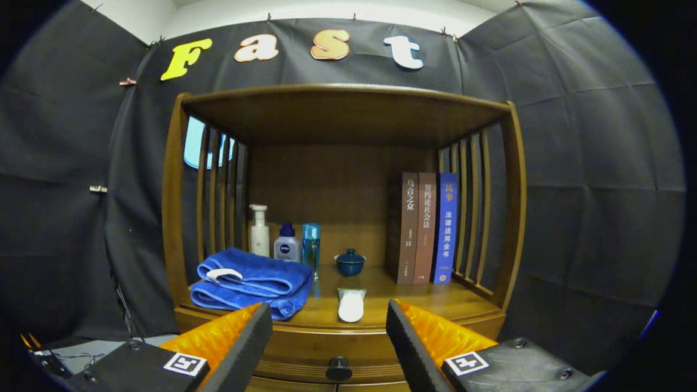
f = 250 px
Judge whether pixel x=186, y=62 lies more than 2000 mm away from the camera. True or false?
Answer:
False
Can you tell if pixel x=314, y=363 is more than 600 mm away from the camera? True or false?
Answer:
False
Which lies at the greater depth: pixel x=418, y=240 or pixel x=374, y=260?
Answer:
Pixel x=374, y=260
